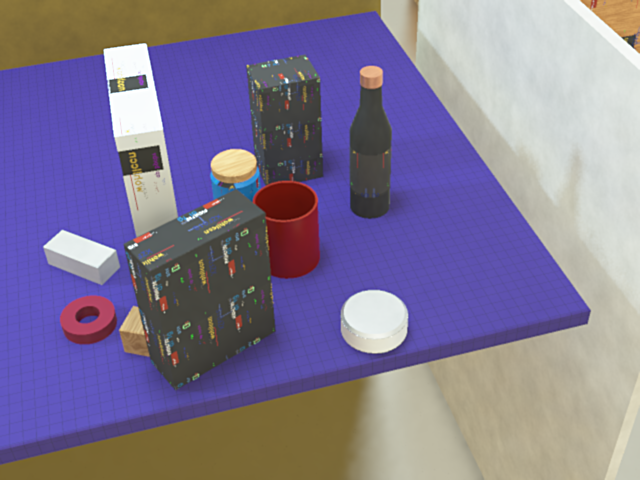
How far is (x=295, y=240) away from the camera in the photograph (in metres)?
1.17

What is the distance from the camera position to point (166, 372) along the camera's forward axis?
42.11 inches

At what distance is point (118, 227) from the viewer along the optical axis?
1309mm

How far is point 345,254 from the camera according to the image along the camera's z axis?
125.1 centimetres

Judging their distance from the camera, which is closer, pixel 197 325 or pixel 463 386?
pixel 197 325

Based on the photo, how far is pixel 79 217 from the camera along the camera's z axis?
4.362ft

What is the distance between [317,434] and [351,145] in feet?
3.62

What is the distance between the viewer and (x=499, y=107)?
61.15 inches

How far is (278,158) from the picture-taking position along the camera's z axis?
133.6 centimetres

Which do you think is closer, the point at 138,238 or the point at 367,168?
the point at 138,238

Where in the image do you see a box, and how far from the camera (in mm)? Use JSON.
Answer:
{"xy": [286, 119], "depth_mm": 1296}

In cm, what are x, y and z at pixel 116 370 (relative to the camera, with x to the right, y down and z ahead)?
(-25.4, 16.3, 110.1)

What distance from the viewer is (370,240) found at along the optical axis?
1.27 metres

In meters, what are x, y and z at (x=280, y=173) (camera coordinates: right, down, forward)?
(-0.061, -0.102, 1.356)

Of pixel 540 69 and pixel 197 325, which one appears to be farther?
pixel 540 69

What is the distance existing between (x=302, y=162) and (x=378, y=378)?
106.1 centimetres

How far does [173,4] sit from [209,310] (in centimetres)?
84.3

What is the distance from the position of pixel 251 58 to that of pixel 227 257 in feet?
2.48
